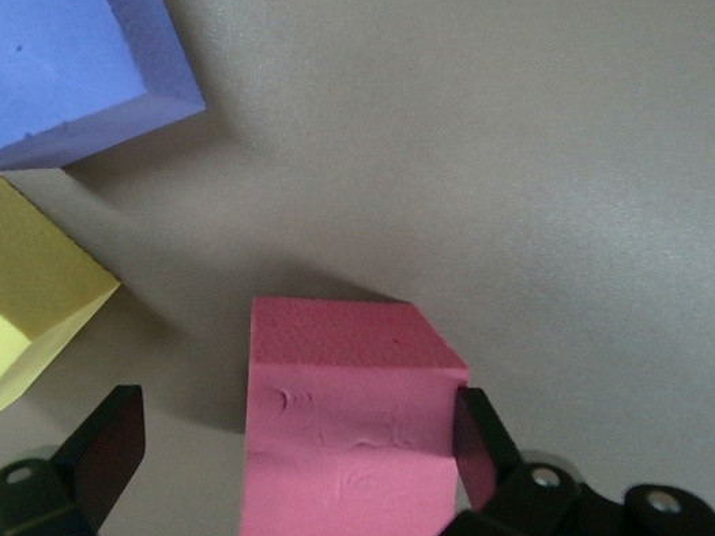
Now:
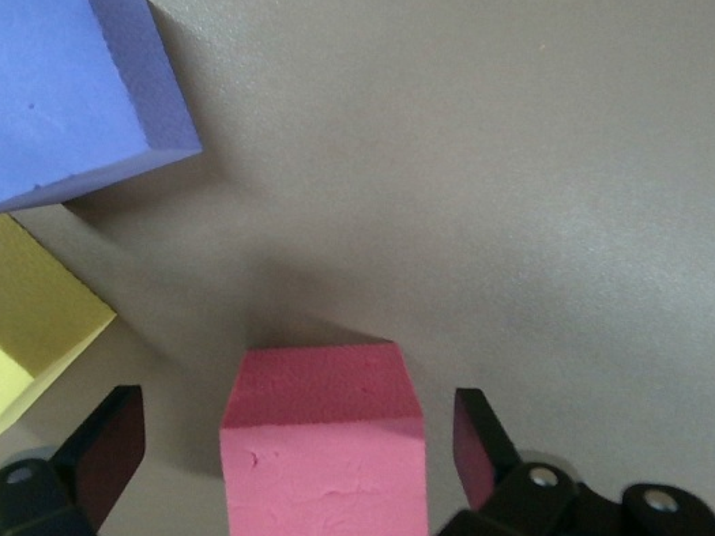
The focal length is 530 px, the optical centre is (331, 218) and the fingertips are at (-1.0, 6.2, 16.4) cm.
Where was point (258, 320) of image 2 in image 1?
[268, 284]
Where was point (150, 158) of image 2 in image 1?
[148, 107]
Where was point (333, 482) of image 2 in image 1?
[365, 432]
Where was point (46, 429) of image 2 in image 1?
[50, 399]
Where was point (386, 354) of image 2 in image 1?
[407, 312]
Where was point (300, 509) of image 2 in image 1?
[326, 460]
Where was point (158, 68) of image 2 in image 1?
[156, 17]
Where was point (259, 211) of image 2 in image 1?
[267, 171]
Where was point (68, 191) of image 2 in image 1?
[66, 149]
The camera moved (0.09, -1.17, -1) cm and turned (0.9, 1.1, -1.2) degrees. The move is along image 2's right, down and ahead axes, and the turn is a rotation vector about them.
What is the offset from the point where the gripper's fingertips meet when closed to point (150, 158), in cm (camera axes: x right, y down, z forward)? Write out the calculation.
Match in image 1: (148, 107)
Lens distortion: small
With the camera's turn undone = (148, 107) rotated by (-0.9, -1.1, 1.2) degrees = (139, 111)
Parallax in y = 111 - 158 = -47 px
Pixels from centre = 111 - 218 = -107 px
Depth = (focal length * move down - pixels from centre * move ahead) / parallax = (530 * (-1.17) - (-107) * (-1)) / (-47) = (-620.1 - 107) / (-47) = -727.1 / (-47) = 15.5 cm
Right of the camera = (x - centre x) * depth / focal length = (150 - 331) * 15.5 / 530 = -5.3 cm
Down from the camera = (y - centre y) * depth / focal length = (158 - 218) * 15.5 / 530 = -1.8 cm
From the fingertips = (right, down, depth) - fingertips = (-5.3, -1.8, 15.5) - (-1.0, 6.2, 16.4) = (-4.3, -8.0, -0.9) cm
Would closing now pinch that exact spot? no
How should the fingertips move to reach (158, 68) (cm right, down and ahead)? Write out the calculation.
Match in image 1: (156, 17)
Lens distortion: small
With the camera's turn undone = (156, 17) rotated by (-0.9, -1.1, 1.2) degrees = (150, 21)
Parallax in y = 21 - 68 = -47 px
Pixels from centre = 21 - 218 = -197 px
Depth = (focal length * move down - pixels from centre * move ahead) / parallax = (530 * (-1.17) - (-197) * (-1)) / (-47) = (-620.1 - 197) / (-47) = -817.1 / (-47) = 17.4 cm
Right of the camera = (x - centre x) * depth / focal length = (158 - 331) * 17.4 / 530 = -5.7 cm
Down from the camera = (y - centre y) * depth / focal length = (68 - 218) * 17.4 / 530 = -4.9 cm
From the fingertips = (right, down, depth) - fingertips = (-5.7, -4.9, 17.4) - (-1.0, 6.2, 16.4) = (-4.7, -11.1, 1.0) cm
Would closing now pinch that exact spot? no
